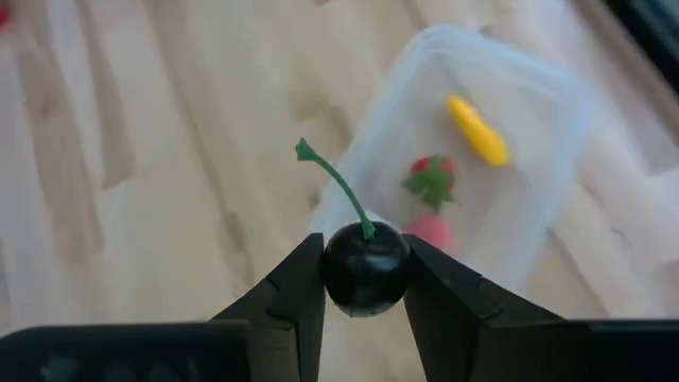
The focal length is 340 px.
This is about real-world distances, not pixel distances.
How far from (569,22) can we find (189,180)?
333mm

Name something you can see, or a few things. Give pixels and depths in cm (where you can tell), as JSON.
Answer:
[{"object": "glossy dark cherry", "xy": [365, 267], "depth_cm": 8.4}, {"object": "clear plastic tub", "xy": [499, 159]}]

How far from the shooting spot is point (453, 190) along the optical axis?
25.6 cm

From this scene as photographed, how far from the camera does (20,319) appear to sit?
271mm

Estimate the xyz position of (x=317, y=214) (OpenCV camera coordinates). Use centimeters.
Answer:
(-1.5, 2.0, 26.4)

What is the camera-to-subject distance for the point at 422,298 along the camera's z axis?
84 millimetres

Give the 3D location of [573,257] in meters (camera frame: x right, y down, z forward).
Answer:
(0.164, 0.048, 0.237)

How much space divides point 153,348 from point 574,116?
1.005 ft

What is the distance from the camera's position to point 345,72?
28.8 cm

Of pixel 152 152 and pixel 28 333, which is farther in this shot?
pixel 152 152

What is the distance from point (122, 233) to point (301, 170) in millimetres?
155

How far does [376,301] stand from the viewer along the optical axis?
0.09 metres

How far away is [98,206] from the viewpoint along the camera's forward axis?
0.28 metres

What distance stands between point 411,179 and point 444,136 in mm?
58

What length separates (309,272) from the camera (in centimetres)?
7.7

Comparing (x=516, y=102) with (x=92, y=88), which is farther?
(x=92, y=88)

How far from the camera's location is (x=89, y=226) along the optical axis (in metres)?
0.28

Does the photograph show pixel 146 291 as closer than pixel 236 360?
No
